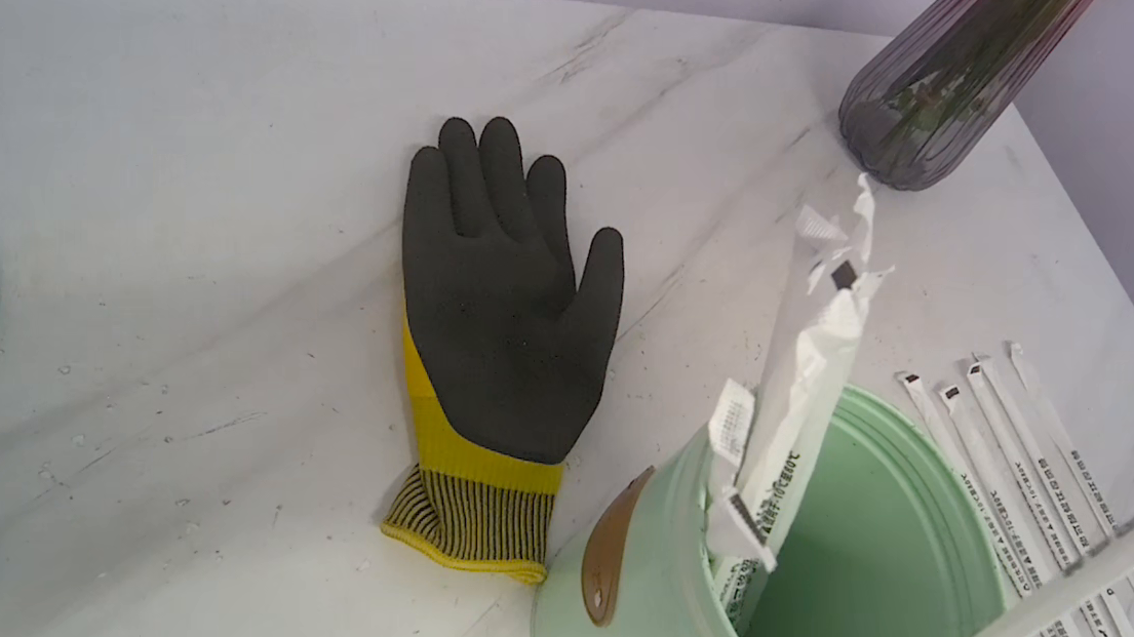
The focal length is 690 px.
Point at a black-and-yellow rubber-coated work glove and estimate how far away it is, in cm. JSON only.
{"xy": [513, 328], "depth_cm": 35.1}
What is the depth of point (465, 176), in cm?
37.3
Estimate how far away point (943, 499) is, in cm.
22.9
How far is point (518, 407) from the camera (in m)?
0.331
